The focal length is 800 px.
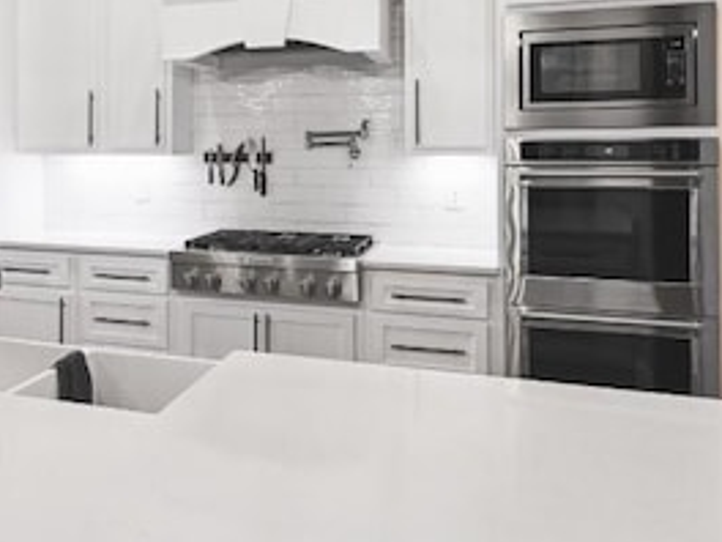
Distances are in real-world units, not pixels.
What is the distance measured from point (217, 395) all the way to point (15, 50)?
2915 mm

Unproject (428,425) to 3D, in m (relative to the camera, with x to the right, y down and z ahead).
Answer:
(0.08, 0.22, 1.23)

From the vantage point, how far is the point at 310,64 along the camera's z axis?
3587 mm

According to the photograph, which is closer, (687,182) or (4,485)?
(4,485)

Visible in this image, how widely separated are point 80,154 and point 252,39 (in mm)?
1178

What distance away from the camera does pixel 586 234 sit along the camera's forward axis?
2.94 meters

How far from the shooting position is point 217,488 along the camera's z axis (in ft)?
3.19

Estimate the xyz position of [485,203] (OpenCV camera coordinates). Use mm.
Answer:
(504, -301, 3570)

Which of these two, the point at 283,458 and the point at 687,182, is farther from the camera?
the point at 687,182

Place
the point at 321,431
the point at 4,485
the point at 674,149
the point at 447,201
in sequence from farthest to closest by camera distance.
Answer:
the point at 447,201 → the point at 674,149 → the point at 321,431 → the point at 4,485

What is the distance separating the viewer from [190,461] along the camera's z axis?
1.05 meters

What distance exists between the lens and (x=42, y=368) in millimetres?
1795

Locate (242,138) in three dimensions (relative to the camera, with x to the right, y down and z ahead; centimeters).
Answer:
(-57, -63, 372)

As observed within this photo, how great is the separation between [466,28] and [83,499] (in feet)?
8.67

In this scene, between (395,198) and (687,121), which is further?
(395,198)

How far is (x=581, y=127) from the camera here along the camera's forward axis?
9.58 ft

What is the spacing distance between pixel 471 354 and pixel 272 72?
1.54 metres

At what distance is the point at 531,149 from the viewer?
9.70 feet

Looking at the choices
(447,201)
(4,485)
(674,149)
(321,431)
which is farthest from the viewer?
(447,201)

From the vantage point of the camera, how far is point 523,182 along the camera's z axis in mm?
2971

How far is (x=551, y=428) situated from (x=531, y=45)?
6.58 feet

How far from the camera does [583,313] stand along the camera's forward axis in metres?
2.98

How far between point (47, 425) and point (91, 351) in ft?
2.28
